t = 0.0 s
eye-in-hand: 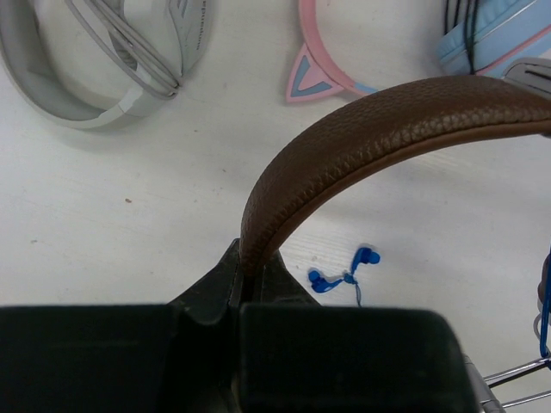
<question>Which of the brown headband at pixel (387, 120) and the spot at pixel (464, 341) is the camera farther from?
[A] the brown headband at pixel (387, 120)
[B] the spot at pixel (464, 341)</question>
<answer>B</answer>
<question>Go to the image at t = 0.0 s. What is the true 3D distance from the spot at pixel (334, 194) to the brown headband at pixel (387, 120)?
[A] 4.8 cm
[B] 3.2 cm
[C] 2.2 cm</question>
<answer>C</answer>
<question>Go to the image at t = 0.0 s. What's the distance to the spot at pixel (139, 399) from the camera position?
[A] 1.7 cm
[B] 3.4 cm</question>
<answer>B</answer>
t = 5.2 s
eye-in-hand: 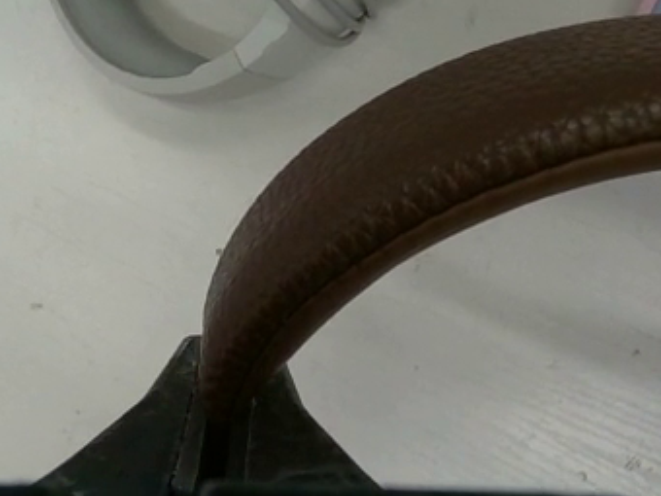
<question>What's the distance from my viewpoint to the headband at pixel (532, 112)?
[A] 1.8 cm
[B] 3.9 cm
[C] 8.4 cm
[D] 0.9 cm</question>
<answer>C</answer>
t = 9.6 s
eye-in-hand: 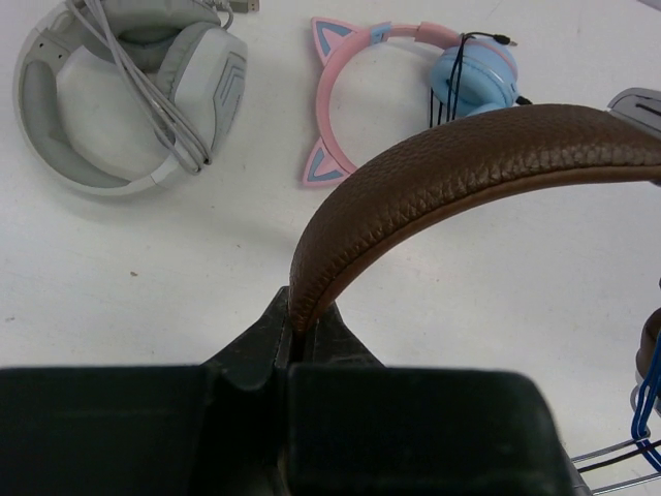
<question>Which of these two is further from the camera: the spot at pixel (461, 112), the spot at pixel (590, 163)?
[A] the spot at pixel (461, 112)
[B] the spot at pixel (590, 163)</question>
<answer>A</answer>
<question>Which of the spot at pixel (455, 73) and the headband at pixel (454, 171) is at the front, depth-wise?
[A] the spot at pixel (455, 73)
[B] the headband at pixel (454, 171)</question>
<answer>B</answer>
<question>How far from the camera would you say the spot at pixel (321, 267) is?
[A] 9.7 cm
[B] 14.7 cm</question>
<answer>A</answer>
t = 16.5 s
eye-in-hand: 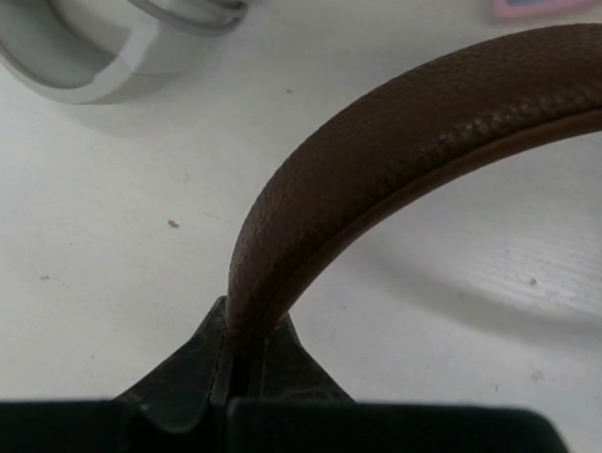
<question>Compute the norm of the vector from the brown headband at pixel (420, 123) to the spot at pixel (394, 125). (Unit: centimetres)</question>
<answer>0.4 cm</answer>
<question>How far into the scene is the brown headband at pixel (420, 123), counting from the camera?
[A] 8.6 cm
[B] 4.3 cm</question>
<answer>A</answer>
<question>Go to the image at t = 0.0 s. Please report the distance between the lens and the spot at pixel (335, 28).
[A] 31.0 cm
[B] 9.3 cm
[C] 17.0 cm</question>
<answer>A</answer>
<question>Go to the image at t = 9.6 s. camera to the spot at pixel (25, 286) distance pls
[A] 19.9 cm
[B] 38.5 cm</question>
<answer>B</answer>
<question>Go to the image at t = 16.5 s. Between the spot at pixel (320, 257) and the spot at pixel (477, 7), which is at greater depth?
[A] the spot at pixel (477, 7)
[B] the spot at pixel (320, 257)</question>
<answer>A</answer>
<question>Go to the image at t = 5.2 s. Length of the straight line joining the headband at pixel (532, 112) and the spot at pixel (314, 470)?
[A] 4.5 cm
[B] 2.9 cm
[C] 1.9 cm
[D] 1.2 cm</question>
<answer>A</answer>
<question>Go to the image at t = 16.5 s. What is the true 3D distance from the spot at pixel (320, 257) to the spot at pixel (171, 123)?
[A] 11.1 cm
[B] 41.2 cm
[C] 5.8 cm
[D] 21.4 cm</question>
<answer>D</answer>
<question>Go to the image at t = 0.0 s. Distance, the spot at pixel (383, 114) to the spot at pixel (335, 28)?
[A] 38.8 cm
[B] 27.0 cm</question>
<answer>B</answer>
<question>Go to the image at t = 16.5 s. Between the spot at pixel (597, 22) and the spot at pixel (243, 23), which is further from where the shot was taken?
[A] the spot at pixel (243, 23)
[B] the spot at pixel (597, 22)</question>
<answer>A</answer>
